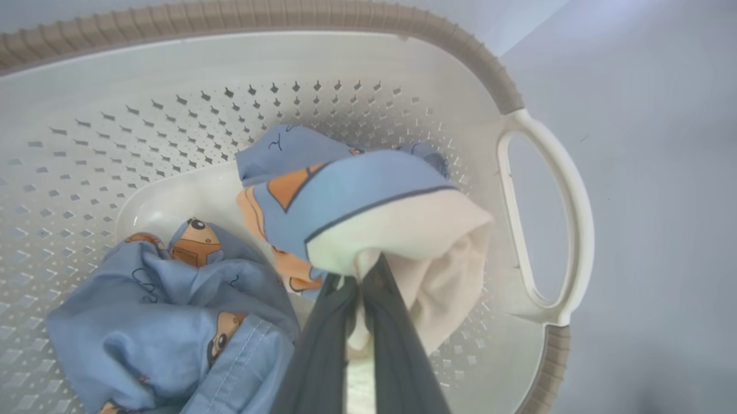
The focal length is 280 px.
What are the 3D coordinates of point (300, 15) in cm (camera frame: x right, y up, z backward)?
(-2.9, 7.9, -11.8)

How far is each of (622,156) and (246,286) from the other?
44.0cm

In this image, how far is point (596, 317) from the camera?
311 mm

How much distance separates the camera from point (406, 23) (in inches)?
5.08

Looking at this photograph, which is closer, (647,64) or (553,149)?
(553,149)

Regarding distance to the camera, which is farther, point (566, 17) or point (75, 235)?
point (566, 17)

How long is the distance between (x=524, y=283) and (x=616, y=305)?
0.886 ft

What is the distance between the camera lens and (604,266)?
31.8 centimetres

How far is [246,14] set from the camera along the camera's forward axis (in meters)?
0.11

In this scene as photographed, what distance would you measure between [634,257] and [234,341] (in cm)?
43.3

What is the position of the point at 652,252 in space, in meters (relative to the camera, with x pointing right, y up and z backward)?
(0.353, -0.064, -0.336)

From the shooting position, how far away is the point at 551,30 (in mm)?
331

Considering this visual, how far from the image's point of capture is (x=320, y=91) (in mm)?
170

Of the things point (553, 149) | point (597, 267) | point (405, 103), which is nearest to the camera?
point (553, 149)

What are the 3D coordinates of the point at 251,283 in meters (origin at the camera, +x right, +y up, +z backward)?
(-0.084, -0.059, -0.202)

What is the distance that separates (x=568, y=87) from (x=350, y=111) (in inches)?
11.50

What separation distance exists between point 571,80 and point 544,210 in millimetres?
166

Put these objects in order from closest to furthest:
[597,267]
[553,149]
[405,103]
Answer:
[553,149], [405,103], [597,267]

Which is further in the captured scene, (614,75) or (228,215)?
(614,75)

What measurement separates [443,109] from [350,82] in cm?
5.8

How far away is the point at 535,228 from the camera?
302mm

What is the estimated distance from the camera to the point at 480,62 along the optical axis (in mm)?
135

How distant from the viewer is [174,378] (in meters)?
0.15
